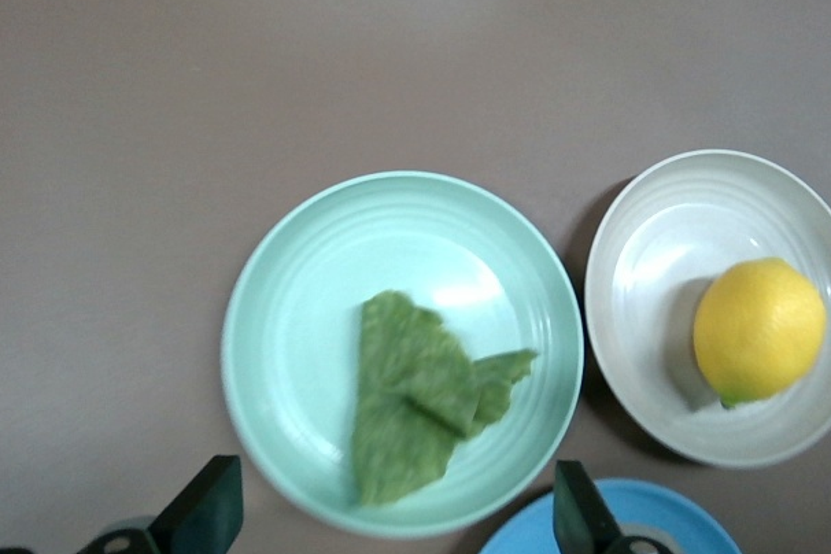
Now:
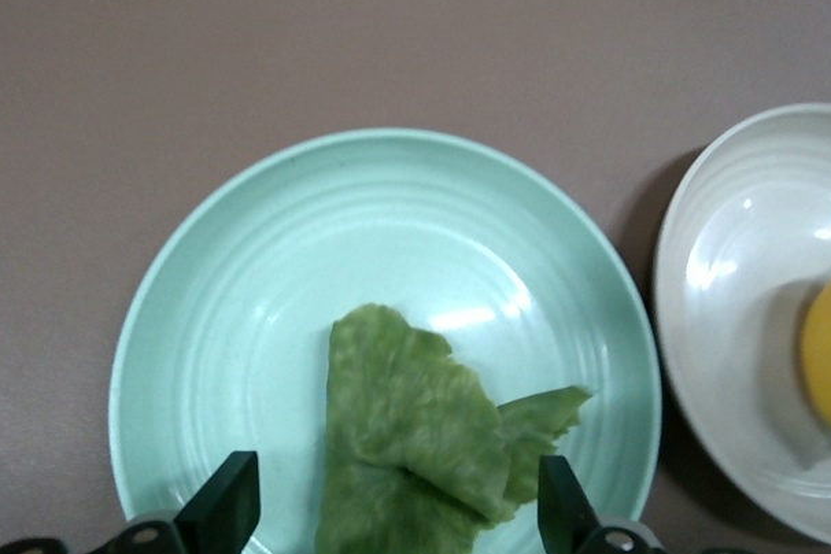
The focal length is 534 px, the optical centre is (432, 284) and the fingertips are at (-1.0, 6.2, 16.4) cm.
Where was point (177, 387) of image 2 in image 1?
[263, 341]
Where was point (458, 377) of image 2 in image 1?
[446, 340]
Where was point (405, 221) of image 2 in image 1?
[413, 231]
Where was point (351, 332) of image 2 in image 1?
[376, 309]
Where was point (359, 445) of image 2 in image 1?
[380, 382]
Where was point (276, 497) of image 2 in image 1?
[325, 413]
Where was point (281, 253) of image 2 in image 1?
[329, 252]
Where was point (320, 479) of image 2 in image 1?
[354, 402]
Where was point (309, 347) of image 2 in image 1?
[348, 317]
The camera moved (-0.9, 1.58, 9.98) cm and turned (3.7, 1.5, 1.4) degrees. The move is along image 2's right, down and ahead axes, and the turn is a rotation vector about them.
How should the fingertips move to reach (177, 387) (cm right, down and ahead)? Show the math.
Same point in image 1: (263, 341)
Lens distortion: small
Without the rotation = (263, 341) rotated by (-3.7, -1.5, -1.4) degrees = (248, 381)
Parallax in x = 248 − 177 = 71 px
Pixels from centre = 248 − 432 = -184 px
Depth = (focal length × move right − pixels from centre × move ahead) ÷ parallax = (534 × (-0.9) − (-184) × 9.98) ÷ 71 = (-480.6 − (-1836.32)) ÷ 71 = 1355.72 ÷ 71 = 19.1 cm
Right of the camera = (x − centre x) × depth ÷ focal length = (177 − 432) × 19.1 ÷ 534 = -9.1 cm
Down from the camera = (y − centre y) × depth ÷ focal length = (387 − 284) × 19.1 ÷ 534 = 3.7 cm
Offset = (right, down, depth) − fingertips = (-9.1, 3.7, 19.1) − (-1.0, 6.2, 16.4) = (-8.1, -2.5, 2.7) cm
Between the fingers? no
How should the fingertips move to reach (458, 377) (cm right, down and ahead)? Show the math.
Same point in image 1: (446, 340)
Lens distortion: small
Without the rotation = (446, 340) rotated by (-3.7, -1.5, -1.4) degrees = (434, 375)
Parallax in x = 434 − 458 = -24 px
Pixels from centre = 434 − 432 = 2 px
Depth = (focal length × move right − pixels from centre × move ahead) ÷ parallax = (534 × (-0.9) − 2 × 9.98) ÷ (-24) = (-480.6 − 19.96) ÷ (-24) = -500.56 ÷ (-24) = 20.9 cm
Right of the camera = (x − centre x) × depth ÷ focal length = (458 − 432) × 20.9 ÷ 534 = 1.0 cm
Down from the camera = (y − centre y) × depth ÷ focal length = (377 − 284) × 20.9 ÷ 534 = 3.6 cm
Offset = (right, down, depth) − fingertips = (1.0, 3.6, 20.9) − (-1.0, 6.2, 16.4) = (2.0, -2.6, 4.5) cm
Between the fingers? no
